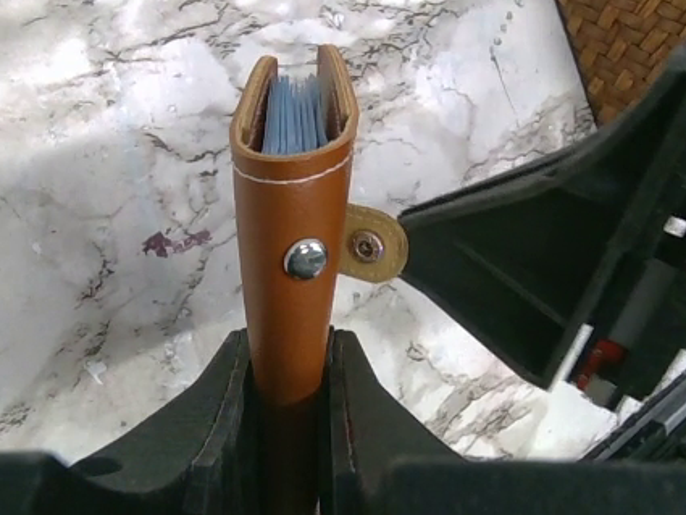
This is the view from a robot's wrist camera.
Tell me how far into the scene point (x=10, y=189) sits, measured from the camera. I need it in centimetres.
Around 18.7 centimetres
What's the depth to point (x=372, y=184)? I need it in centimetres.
Around 27.4 centimetres
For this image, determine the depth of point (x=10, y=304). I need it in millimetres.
Around 189 millimetres
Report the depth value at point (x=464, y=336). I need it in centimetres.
Around 32.0 centimetres
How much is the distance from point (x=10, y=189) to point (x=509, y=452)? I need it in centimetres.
Around 28.4 centimetres
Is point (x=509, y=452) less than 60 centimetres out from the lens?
Yes
